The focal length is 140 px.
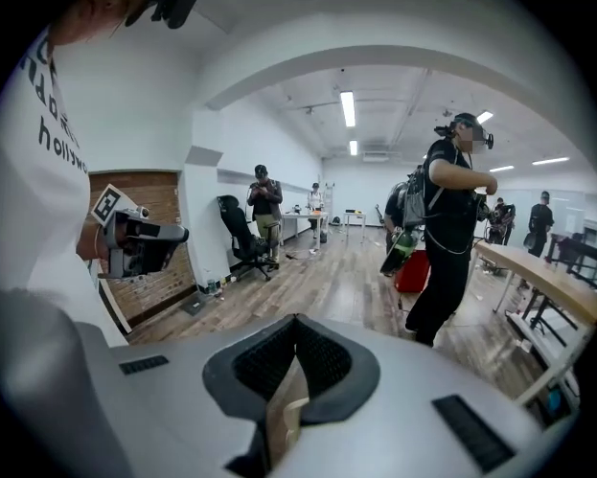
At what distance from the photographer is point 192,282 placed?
1.507 m

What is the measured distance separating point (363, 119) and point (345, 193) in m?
3.062

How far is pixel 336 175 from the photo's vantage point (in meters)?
5.786

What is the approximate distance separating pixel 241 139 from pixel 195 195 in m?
1.299

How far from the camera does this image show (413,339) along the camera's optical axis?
0.828m

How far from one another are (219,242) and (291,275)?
3.518 ft

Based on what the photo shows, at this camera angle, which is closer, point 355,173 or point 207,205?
point 207,205

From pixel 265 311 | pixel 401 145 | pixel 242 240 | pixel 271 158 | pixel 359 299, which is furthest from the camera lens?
pixel 401 145

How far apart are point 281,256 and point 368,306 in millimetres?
1842

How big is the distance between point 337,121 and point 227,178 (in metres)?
3.395

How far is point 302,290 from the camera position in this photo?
1.649 metres

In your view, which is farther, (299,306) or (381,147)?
(381,147)

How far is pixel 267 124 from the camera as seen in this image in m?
2.459

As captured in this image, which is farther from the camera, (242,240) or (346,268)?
(346,268)

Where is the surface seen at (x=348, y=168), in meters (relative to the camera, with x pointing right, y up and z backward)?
(2.076, 2.967, -5.564)

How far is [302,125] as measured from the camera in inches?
133.04

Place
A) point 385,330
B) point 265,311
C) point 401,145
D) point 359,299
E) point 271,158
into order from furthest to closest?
point 401,145 > point 271,158 > point 359,299 > point 265,311 > point 385,330

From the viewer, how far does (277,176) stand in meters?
2.979

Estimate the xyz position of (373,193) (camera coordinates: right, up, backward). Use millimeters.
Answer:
(3061, 1861, -5458)

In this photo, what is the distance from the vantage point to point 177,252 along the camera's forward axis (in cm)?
134.3

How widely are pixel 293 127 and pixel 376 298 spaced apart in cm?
429.4

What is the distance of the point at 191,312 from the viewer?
46.04 inches

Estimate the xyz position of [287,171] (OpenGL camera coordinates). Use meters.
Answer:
(-0.254, 1.644, -3.368)
